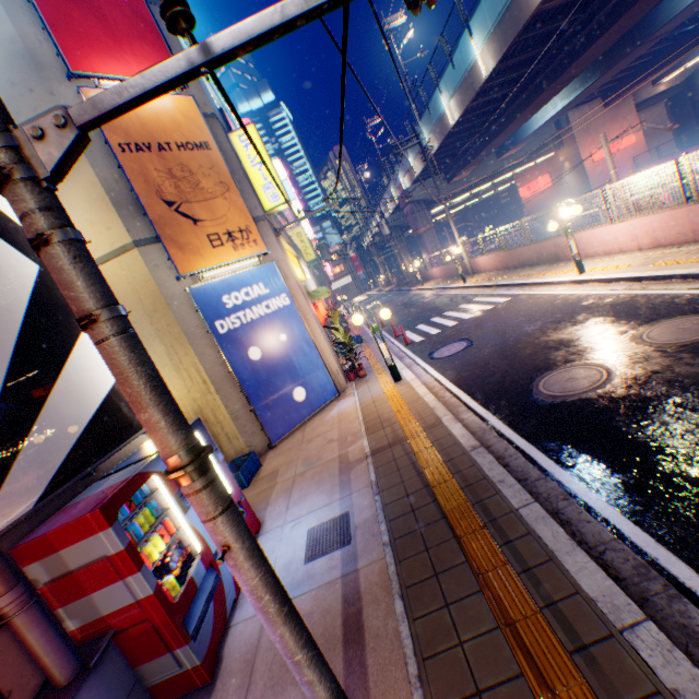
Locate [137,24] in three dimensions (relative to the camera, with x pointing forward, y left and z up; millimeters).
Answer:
(8539, 5190, 7939)

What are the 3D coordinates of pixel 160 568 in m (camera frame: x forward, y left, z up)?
(3.69, 2.00, -2.31)

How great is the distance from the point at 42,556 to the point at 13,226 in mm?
4016

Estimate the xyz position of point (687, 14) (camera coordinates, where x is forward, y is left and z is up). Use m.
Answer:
(17.44, -16.87, 16.70)

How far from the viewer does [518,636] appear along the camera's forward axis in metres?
2.63

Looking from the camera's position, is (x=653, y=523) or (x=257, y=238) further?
(x=257, y=238)

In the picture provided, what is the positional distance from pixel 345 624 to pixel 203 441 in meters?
3.10

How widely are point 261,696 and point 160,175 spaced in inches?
376

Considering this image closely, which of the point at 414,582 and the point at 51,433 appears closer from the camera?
the point at 414,582

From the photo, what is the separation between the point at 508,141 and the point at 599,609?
38.5m

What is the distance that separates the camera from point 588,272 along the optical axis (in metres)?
11.4

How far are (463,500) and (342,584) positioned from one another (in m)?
1.68

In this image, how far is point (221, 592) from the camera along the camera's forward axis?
13.3 feet

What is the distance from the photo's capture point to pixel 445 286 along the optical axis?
2480cm

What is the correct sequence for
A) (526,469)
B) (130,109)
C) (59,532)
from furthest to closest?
(526,469), (59,532), (130,109)

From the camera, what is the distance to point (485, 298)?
623 inches

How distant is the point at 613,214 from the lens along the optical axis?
1121 centimetres

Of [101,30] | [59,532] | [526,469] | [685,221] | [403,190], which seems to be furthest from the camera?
[403,190]

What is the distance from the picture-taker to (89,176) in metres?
7.52

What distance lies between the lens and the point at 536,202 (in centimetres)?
4428

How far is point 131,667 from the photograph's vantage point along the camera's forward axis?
10.5 ft

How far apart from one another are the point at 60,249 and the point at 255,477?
6.89 m

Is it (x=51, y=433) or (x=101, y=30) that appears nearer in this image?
(x=51, y=433)
